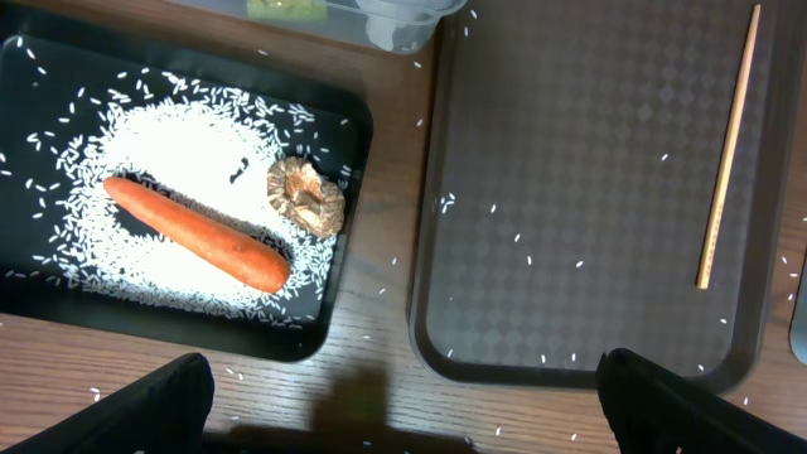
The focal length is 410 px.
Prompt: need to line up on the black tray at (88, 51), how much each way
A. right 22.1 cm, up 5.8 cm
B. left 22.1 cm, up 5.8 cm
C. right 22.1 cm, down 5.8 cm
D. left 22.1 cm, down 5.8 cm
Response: B.

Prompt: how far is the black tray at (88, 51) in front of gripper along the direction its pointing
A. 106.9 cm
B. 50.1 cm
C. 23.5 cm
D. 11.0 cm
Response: C.

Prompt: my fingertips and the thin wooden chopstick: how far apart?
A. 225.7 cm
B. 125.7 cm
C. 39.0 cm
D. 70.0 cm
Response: C.

